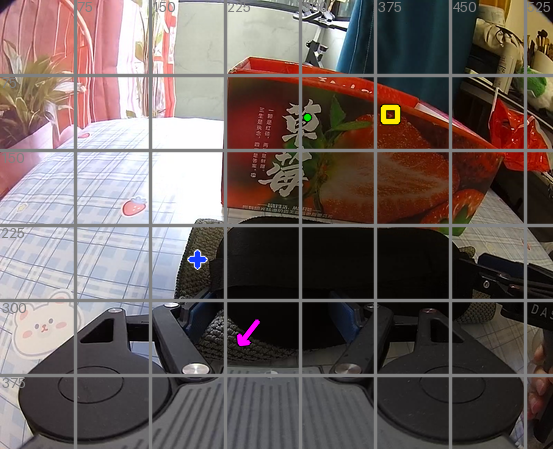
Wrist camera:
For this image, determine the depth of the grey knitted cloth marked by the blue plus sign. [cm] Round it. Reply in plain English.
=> The camera is separated from the grey knitted cloth marked by the blue plus sign by 15 cm.
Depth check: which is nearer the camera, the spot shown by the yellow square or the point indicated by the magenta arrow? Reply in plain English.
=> Weighing the spot shown by the yellow square against the point indicated by the magenta arrow for camera distance, the nearer is the point indicated by the magenta arrow.
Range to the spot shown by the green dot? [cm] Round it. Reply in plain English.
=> The distance from the camera to the spot shown by the green dot is 18 cm.
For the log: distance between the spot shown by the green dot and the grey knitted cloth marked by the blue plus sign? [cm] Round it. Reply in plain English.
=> In the real scene, the spot shown by the green dot and the grey knitted cloth marked by the blue plus sign are separated by 13 cm, point to point.
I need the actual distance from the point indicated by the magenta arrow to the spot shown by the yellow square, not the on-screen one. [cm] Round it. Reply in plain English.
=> The straight-line distance between the point indicated by the magenta arrow and the spot shown by the yellow square is 20 cm.
